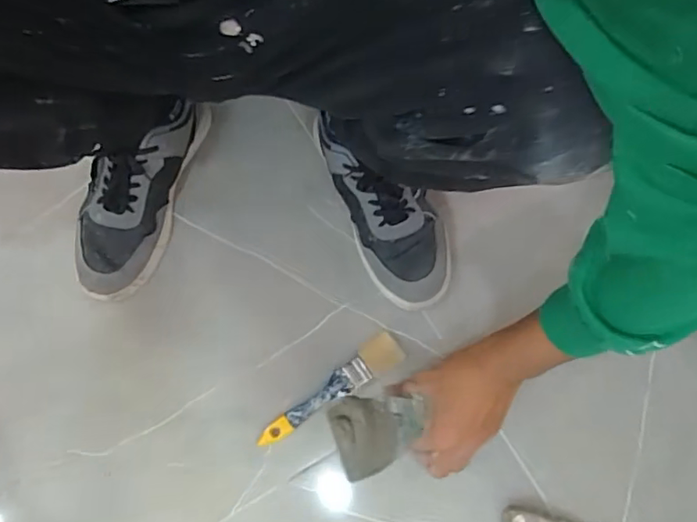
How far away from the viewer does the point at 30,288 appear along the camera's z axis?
64.4 centimetres

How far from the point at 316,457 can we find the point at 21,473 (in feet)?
1.024

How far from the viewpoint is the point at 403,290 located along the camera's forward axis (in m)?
0.625

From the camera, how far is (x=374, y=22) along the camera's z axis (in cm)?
33.5

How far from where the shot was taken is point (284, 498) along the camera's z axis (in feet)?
1.906

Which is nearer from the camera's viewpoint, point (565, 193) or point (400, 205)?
point (400, 205)

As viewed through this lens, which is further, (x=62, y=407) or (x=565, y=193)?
(x=565, y=193)

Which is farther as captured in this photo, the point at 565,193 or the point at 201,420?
the point at 565,193

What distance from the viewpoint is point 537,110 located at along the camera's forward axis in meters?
0.263

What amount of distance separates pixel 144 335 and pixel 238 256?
145mm

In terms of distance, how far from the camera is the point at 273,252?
2.248ft

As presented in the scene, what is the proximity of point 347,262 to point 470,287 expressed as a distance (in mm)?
150

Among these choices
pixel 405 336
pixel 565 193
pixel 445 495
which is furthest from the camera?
pixel 565 193

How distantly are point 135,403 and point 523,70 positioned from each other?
1.799 feet

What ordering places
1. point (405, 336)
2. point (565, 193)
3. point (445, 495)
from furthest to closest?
point (565, 193) > point (405, 336) > point (445, 495)

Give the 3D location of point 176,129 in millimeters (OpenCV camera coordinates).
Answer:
(-200, -153, 637)

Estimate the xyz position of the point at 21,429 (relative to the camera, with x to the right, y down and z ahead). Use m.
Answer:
(-0.355, 0.183, 0.597)

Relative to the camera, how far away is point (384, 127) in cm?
39.1

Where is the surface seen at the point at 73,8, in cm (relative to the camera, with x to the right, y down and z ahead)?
(-19.4, -17.8, 38.6)

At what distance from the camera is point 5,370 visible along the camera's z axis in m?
0.618

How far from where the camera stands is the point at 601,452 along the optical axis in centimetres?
60.6

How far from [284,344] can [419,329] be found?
15.9 cm

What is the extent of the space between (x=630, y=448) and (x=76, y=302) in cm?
65.3
